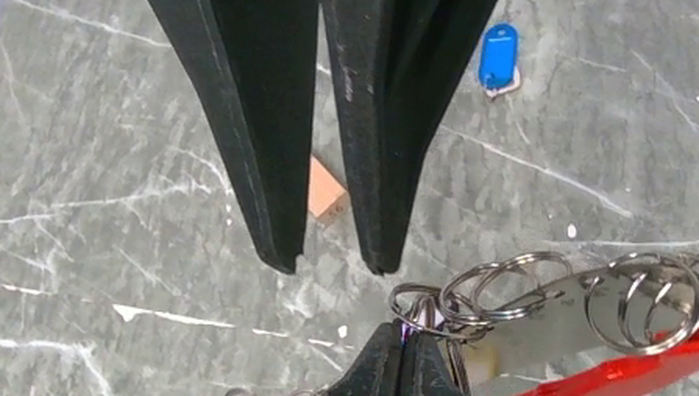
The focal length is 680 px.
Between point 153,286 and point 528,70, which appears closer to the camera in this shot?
point 528,70

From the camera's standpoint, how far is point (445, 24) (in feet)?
0.513

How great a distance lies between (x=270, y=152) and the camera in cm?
14.5

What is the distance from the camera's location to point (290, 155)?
0.154m

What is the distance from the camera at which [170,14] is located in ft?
0.435

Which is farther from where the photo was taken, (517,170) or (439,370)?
(517,170)

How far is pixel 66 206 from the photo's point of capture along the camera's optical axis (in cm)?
54.0

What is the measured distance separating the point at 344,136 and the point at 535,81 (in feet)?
1.015

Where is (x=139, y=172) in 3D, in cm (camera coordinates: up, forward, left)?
(1.7, 52.4, 15.2)

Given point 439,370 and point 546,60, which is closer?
point 439,370

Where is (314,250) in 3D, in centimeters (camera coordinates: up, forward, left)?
(-3.3, 42.6, 2.0)

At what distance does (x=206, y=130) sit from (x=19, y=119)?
200 millimetres

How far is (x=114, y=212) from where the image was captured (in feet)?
1.693

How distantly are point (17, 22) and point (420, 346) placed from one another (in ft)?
2.170

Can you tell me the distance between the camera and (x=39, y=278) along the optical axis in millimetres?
518

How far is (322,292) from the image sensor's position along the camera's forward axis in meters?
0.410

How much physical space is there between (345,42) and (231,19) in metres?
0.025
